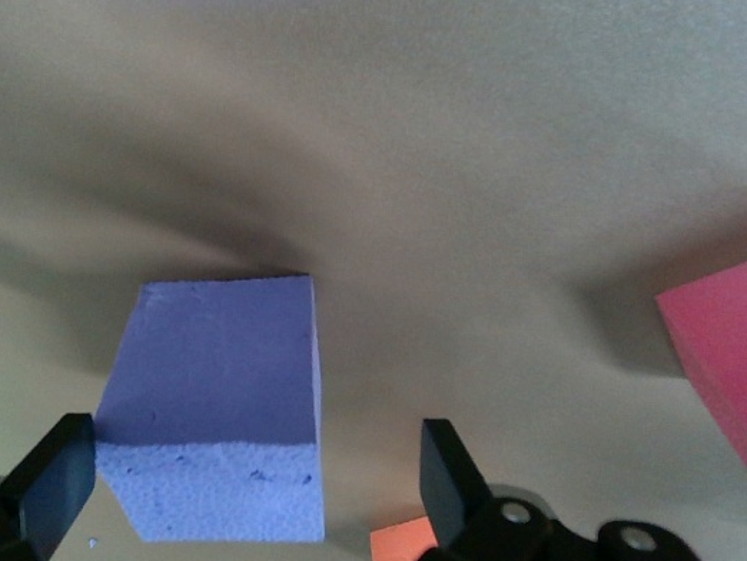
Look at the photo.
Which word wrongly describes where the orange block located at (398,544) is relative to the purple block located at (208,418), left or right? left
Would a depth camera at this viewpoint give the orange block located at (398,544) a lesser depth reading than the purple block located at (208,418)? no
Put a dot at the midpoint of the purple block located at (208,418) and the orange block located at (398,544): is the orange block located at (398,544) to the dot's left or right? right
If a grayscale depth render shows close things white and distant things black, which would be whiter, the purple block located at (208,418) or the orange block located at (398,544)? the purple block
